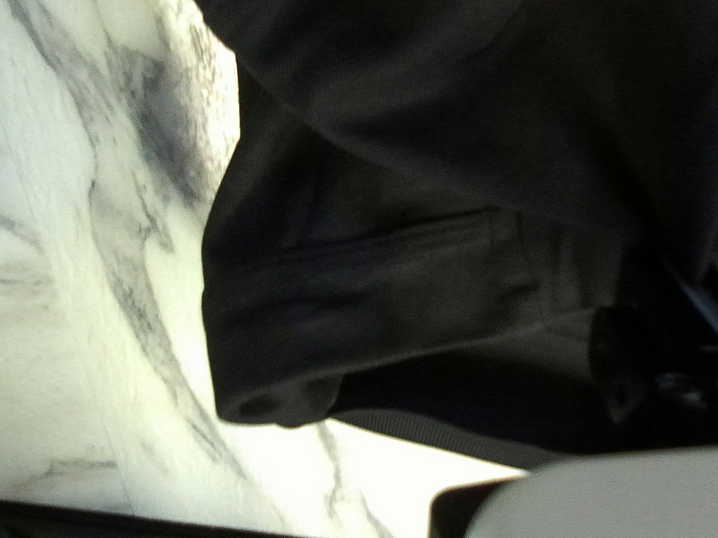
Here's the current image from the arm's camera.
Query: ok so point (265,38) and point (100,213), which one is further away from the camera in this shot
Tell me briefly.
Result: Point (100,213) is the farther one.
Query: What's the straight distance from point (30,69) over to point (264,147)? Measure in cm. Tell me briefly.
Result: 8.5 centimeters
Query: Work out which of point (280,29) and point (558,371) is closer to the camera. Tell me briefly.
Result: The nearer one is point (280,29).
Query: Please tell me the depth of point (30,69) as seen from the camera. Measure in cm. Tell me briefly.
Result: Its depth is about 21.4 centimeters.
